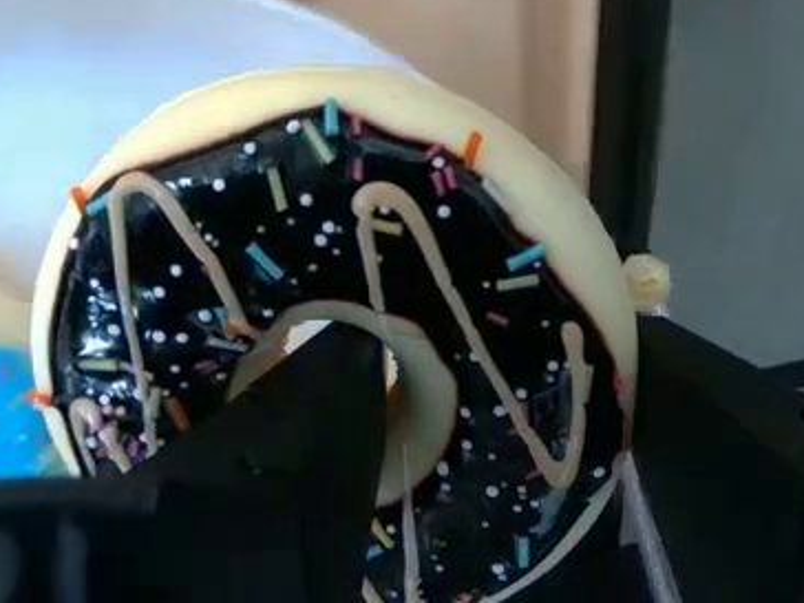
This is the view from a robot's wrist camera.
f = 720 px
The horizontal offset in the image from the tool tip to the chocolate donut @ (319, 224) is 2.4 cm left.
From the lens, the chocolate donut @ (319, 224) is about 8.1 cm away.
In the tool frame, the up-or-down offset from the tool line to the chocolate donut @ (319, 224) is 2.7 cm up.
